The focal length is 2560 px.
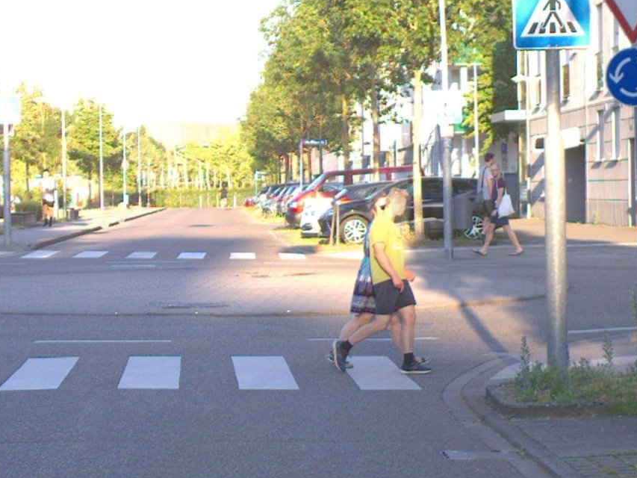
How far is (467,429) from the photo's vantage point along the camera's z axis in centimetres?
1769

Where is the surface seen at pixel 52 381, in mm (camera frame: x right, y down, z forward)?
(-2273, 1207, 21818)

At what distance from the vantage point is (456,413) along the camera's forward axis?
19188mm

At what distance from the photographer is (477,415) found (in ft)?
62.3

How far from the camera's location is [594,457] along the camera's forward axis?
50.3 feet

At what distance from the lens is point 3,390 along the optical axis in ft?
69.1

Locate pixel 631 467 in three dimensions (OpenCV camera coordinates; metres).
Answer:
(1.80, 1.30, 14.77)

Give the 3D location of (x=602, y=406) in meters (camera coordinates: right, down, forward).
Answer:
(1.95, 1.14, 17.66)

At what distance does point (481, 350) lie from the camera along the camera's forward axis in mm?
26151

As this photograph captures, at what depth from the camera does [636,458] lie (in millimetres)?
15105

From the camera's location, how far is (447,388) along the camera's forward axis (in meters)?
21.5

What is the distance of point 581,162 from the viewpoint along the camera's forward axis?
77.9 metres
